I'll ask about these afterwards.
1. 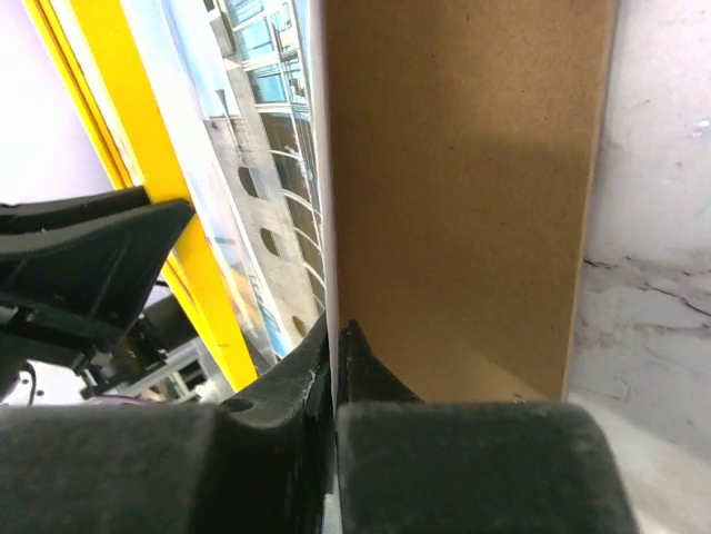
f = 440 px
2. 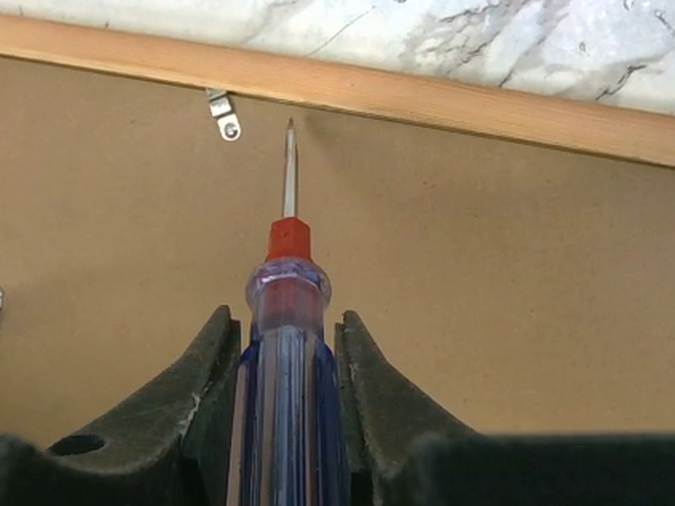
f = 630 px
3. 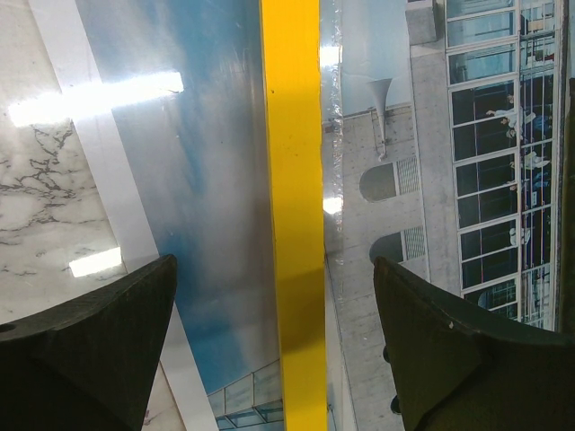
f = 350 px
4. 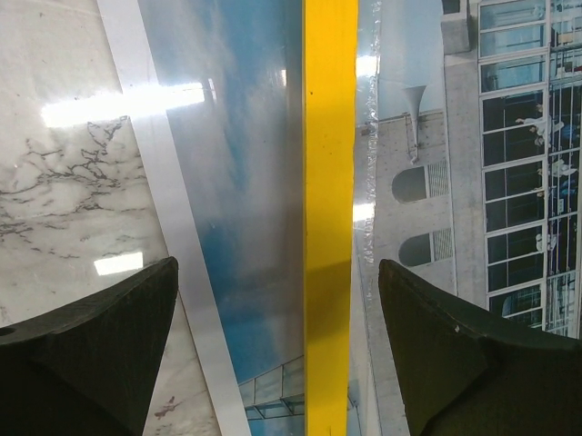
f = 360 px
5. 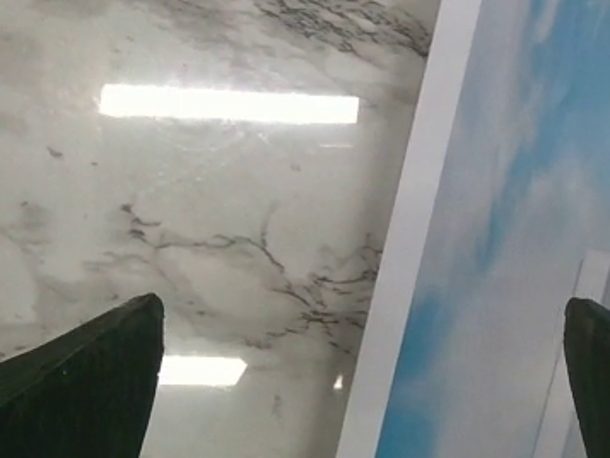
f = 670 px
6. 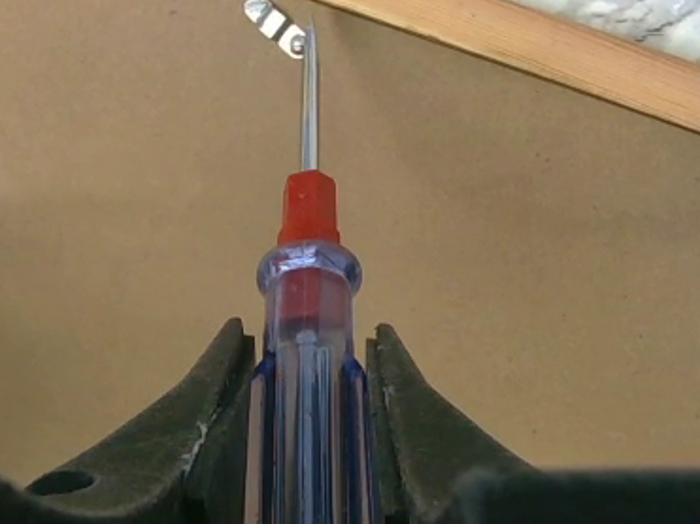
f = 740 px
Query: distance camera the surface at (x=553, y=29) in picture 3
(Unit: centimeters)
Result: 17.0 centimetres from the camera.
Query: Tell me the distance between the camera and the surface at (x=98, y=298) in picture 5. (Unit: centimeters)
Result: I'd say 27.1 centimetres.
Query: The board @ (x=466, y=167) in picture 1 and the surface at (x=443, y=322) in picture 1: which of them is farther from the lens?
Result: The surface at (x=443, y=322) in picture 1, I'd say.
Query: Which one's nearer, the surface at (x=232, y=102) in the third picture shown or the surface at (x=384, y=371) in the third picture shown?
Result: The surface at (x=232, y=102) in the third picture shown is nearer the lens.
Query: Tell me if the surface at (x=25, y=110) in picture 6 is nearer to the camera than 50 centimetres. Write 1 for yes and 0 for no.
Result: 1
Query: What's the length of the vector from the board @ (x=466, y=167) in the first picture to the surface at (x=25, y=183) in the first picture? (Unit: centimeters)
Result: They're about 73.2 centimetres apart.
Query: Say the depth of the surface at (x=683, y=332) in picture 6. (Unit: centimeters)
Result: The surface at (x=683, y=332) in picture 6 sits about 20.7 centimetres away.
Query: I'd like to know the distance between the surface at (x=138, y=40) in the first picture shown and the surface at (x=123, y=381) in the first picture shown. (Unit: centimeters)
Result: Estimated: 35.0 centimetres.
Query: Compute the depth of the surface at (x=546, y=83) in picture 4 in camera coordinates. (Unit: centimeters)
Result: 17.7 centimetres or so.
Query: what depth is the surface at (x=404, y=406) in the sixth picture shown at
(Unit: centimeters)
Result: About 9.8 centimetres.
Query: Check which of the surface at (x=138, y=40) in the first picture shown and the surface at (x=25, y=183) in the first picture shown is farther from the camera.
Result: That's the surface at (x=25, y=183) in the first picture shown.
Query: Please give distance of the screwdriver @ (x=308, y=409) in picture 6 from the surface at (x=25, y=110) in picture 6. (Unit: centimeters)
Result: It's about 17.9 centimetres.
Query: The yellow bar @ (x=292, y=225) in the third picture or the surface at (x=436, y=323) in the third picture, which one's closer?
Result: The surface at (x=436, y=323) in the third picture is nearer.
